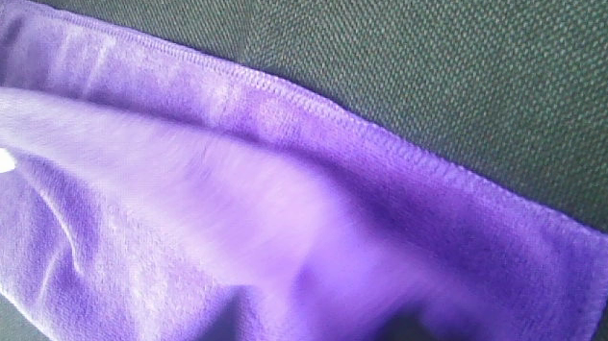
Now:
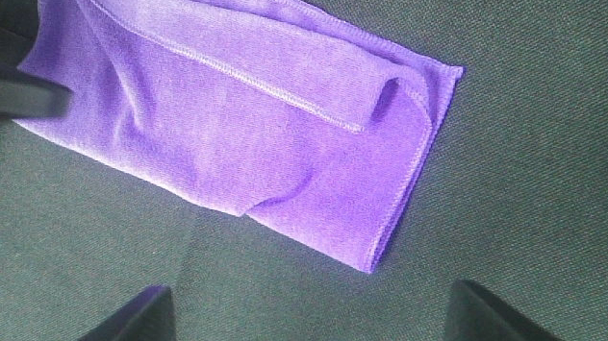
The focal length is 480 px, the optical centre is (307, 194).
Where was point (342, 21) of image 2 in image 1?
[372, 124]
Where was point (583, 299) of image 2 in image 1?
out of view
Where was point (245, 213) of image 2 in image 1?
out of view
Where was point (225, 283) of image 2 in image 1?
out of view
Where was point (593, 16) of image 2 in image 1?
out of view
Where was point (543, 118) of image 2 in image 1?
out of view
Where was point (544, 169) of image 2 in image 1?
out of view
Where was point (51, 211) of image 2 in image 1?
out of view
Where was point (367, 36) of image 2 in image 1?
[420, 157]
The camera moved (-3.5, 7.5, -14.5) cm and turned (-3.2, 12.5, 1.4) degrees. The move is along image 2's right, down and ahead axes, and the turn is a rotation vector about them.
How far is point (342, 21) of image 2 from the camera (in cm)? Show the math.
Match in image 1: (372, 124)
Lens distortion: small
Without the rotation = (372, 124) rotated by (3.2, -12.5, -1.4) degrees = (265, 96)
Parallax in x = 265 - 342 = -77 px
Pixels from centre = 265 - 307 = -42 px
Depth = (focal length * move right - pixels from centre * move ahead) / parallax = (480 * (-3.5) - (-42) * (-14.5)) / (-77) = (-1680 - 609) / (-77) = -2289 / (-77) = 29.7 cm
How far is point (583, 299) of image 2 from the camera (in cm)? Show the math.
Match in image 1: out of view, so can't triangulate
Depth ≈ 26.8 cm
